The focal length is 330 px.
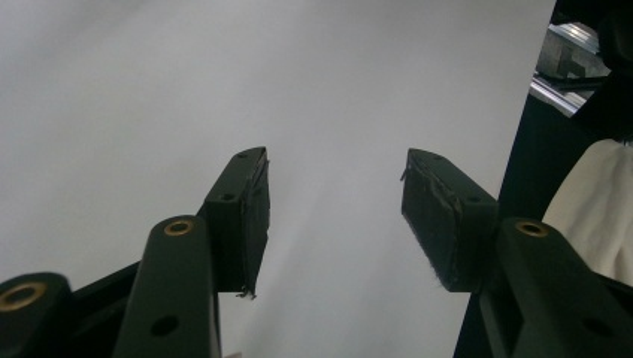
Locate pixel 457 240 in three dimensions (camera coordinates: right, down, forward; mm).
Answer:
(34, 15, 78)

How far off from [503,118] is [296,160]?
0.169 metres

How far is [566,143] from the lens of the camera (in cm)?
35.6

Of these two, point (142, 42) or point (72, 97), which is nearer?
point (72, 97)

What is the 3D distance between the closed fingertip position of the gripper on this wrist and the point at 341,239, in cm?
8.2

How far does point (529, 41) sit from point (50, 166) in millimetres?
373

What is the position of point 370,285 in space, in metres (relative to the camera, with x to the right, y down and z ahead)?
(0.030, 0.059, 0.180)

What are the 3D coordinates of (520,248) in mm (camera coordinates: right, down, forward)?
(42, 14, 66)

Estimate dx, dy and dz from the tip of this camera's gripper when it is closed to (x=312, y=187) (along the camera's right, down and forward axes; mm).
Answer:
(-12, 3, 82)

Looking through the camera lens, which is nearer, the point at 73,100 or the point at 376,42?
the point at 73,100

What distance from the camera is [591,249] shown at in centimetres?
27.1

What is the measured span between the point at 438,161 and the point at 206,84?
6.24 inches

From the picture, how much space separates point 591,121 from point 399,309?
1.419 feet

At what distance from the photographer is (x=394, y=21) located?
10.29 inches

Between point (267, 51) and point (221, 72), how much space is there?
3.6 cm

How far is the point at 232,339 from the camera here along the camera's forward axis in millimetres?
156

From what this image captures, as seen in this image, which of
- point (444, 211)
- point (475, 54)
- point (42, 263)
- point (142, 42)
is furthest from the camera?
point (475, 54)

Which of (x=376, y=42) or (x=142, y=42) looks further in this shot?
(x=376, y=42)

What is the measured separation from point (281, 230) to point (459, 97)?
0.171 m

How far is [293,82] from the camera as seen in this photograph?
21.8cm

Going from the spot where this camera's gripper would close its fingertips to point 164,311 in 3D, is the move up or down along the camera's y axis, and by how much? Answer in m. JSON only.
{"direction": "down", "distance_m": 0.021}

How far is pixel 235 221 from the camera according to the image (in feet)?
0.261

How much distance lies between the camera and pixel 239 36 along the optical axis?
22.2 centimetres

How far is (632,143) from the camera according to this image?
0.404m

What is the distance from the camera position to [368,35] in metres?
0.249

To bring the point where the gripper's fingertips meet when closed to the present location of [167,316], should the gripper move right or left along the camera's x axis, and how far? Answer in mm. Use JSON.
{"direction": "left", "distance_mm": 35}

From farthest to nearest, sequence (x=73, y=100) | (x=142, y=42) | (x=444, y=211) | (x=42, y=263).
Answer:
1. (x=142, y=42)
2. (x=73, y=100)
3. (x=42, y=263)
4. (x=444, y=211)
